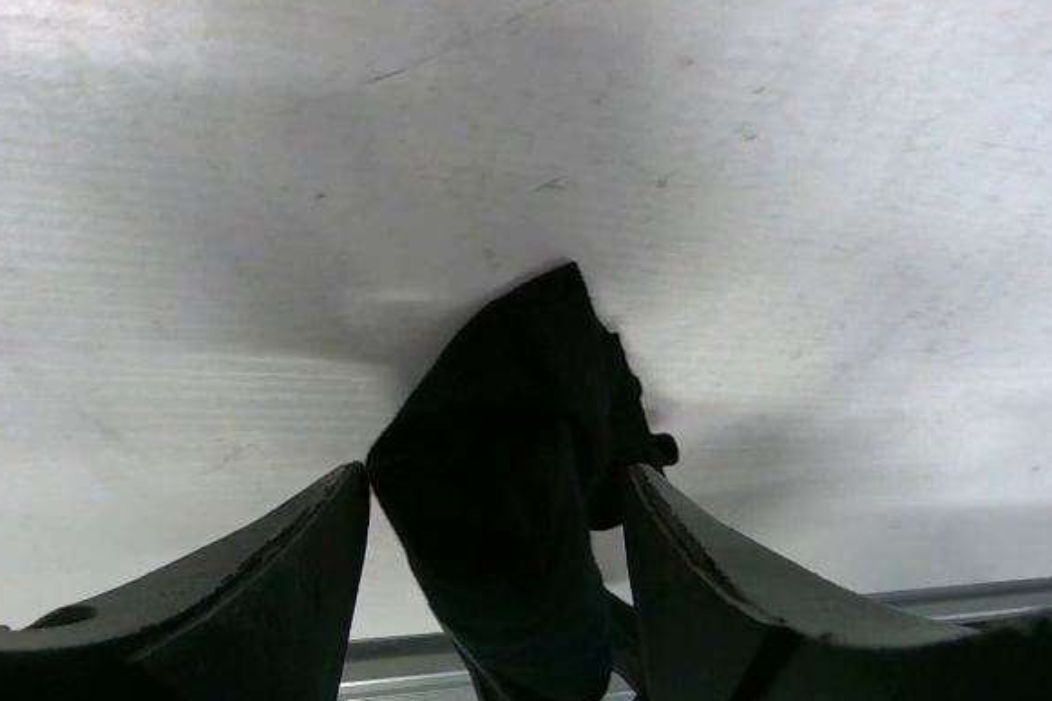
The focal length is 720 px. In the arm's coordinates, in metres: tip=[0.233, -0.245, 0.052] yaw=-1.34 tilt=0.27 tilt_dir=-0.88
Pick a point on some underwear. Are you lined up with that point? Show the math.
Underwear: at (507, 442)
Going straight down, the gripper lands at: (497, 475)
Gap right in the image ≈ 0.004 m
Gap up in the image ≈ 0.003 m
Image right, in the arm's axes = (cos(yaw), sin(yaw)) = (cos(-1.34), sin(-1.34)) = (0.229, -0.973)
Image up, in the arm's axes = (-sin(yaw), cos(yaw)) = (0.973, 0.229)
Move = gap right × image right + gap up × image up = 0.004 × (0.229, -0.973) + 0.003 × (0.973, 0.229) = (0.004, -0.003) m
New position = tip + move = (0.233, -0.245) + (0.004, -0.003) = (0.237, -0.248) m
Distance to move = √(0.004² + (-0.003)²) = 0.005 m
Lined up (within 0.02 m)? 0.005 < 0.02, so yes
